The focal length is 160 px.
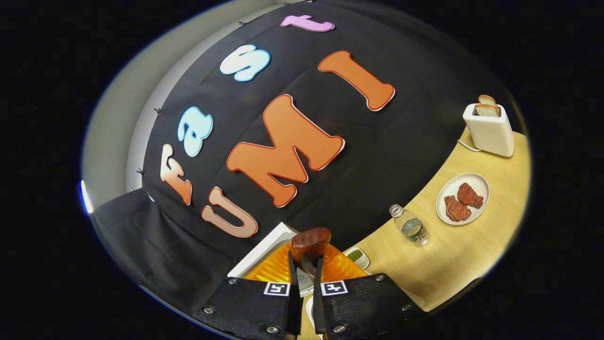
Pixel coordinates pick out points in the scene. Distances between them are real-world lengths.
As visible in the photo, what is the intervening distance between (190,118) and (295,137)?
515 millimetres

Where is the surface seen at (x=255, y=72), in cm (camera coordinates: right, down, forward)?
(-17.9, -43.5, 43.6)

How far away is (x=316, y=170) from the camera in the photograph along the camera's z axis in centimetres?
52.5

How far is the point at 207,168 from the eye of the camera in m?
0.581

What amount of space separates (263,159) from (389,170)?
1.515 ft

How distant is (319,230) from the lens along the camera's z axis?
106 millimetres

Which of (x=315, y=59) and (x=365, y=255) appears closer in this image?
(x=315, y=59)

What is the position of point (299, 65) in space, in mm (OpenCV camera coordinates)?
(-13, -438, 414)

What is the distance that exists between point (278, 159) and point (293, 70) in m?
0.383

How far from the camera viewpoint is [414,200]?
49.6 cm

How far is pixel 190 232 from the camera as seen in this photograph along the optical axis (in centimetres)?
63.0

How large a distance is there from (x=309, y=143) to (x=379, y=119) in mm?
262

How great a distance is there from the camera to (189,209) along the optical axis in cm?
66.4

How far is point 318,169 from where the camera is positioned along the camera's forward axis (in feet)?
1.715

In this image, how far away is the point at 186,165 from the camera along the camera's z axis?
59.0cm

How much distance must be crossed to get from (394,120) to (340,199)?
0.384m

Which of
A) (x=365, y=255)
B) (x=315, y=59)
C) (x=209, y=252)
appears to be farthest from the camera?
(x=209, y=252)

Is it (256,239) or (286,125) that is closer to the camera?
(286,125)

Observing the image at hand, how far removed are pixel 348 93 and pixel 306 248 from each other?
0.514 meters

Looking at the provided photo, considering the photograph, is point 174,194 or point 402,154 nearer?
point 402,154

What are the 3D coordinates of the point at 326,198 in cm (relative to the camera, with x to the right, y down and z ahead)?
(8.9, 10.4, 55.4)

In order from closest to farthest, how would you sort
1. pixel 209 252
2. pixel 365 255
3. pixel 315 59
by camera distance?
pixel 315 59, pixel 365 255, pixel 209 252

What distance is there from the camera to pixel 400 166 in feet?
1.563
